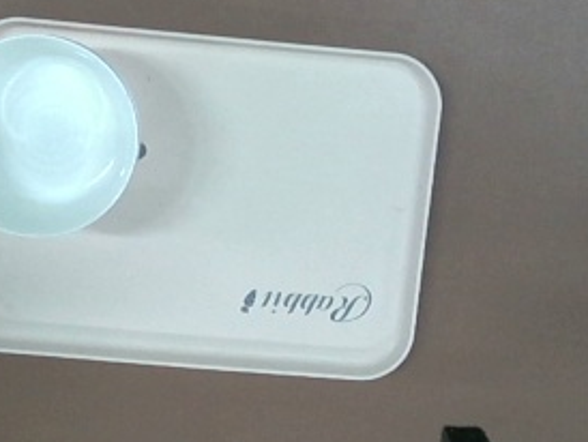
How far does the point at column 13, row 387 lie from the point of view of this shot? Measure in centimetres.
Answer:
around 57.1 cm
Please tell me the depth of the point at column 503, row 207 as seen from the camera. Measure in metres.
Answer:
around 0.574 m
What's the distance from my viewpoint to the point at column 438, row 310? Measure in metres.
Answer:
around 0.586 m
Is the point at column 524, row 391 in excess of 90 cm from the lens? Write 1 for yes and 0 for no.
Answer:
0
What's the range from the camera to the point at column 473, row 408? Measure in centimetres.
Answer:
around 60.4 cm
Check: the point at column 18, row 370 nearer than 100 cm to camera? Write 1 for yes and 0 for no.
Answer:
1
